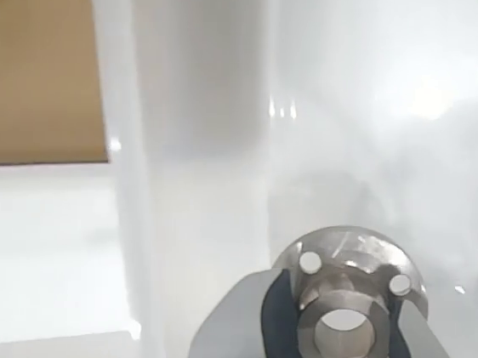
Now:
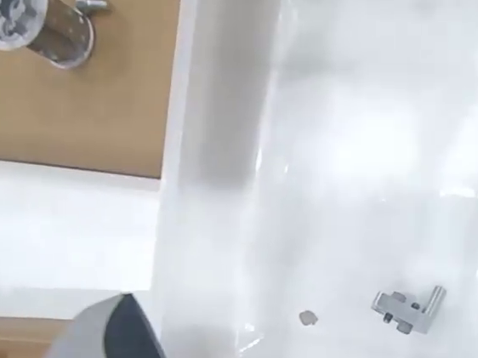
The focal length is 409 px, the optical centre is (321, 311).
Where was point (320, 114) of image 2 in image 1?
[364, 2]
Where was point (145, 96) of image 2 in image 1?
[57, 18]
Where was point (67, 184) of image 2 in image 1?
out of view
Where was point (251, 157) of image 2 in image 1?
[255, 97]
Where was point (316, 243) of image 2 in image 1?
[383, 225]
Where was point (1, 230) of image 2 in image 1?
out of view
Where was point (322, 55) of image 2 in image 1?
out of view
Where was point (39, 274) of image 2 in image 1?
out of view
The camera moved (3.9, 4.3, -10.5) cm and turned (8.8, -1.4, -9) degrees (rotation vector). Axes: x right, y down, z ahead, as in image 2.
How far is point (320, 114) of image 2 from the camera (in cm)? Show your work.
In image 1: (364, 2)
Lens distortion: too large to triangulate
Depth by eye: about 27.7 cm
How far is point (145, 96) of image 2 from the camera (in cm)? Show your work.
In image 1: (57, 18)
Lens distortion: too large to triangulate
Depth by eye: about 29.1 cm
